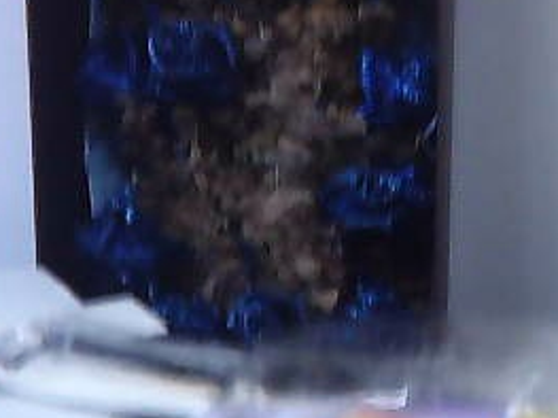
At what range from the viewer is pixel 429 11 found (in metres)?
0.526

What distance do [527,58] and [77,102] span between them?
10.76 inches

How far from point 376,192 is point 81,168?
0.162m

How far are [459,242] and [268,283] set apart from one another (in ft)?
0.574

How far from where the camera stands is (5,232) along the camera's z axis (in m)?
0.699

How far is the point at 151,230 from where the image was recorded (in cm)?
54.2

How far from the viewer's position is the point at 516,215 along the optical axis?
62.8 centimetres

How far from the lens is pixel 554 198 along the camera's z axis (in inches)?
24.46

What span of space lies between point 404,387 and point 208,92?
28.8 cm

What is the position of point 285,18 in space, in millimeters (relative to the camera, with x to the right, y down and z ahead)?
(5, -104, 547)

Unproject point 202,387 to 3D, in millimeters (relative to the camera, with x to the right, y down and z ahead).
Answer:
(-23, 54, 294)

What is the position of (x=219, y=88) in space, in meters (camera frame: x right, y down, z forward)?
(-0.031, -0.065, 0.545)

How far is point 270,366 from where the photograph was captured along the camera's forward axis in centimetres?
30.5

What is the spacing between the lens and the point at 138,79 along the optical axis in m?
0.551

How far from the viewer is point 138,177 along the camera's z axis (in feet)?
1.803

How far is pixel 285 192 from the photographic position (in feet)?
1.729

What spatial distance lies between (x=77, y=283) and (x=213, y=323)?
7.4 cm

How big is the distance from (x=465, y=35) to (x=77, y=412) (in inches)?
15.79
